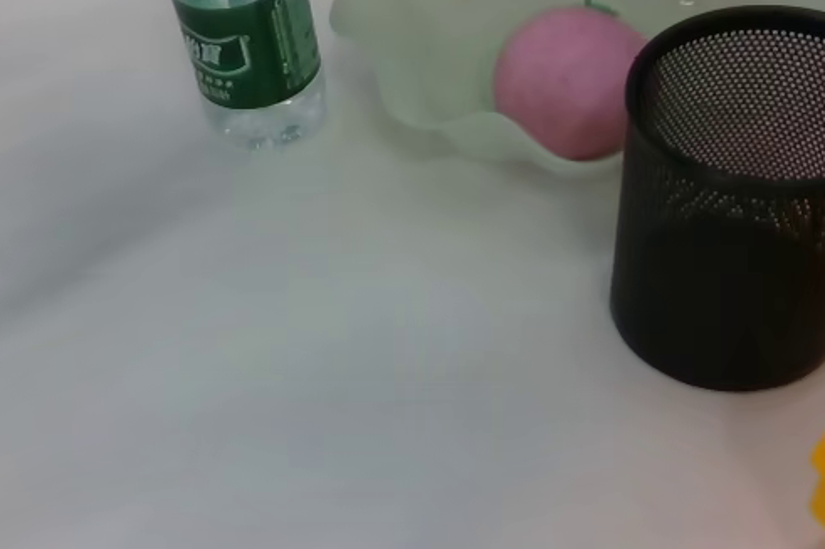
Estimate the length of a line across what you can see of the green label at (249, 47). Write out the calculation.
Physical size ≈ 5.4 cm
Opposite edges: (194, 62), (312, 30)
Size in pixels = √((312 − 194)² + (62 − 30)²) = 122 px
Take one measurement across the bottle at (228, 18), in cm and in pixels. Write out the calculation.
Physical size ≈ 5.5 cm
Opposite edges: (182, 28), (308, 3)
Size in pixels = √((308 − 182)² + (28 − 3)²) = 128 px
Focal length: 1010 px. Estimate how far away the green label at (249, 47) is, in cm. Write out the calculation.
Distance = focal length × physical size / size in pixels = 1010 × 5.4 / 122 = 44.7 cm
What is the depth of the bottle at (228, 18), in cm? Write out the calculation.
Distance = focal length × physical size / size in pixels = 1010 × 5.5 / 128 = 43.4 cm
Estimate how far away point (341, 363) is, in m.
0.396
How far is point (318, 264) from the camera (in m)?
0.432
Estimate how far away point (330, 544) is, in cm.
34.7
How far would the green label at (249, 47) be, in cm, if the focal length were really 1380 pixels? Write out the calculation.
Distance = focal length × physical size / size in pixels = 1380 × 5.4 / 122 = 61.1 cm
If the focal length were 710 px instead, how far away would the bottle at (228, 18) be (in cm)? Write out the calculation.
Distance = focal length × physical size / size in pixels = 710 × 5.5 / 128 = 30.5 cm
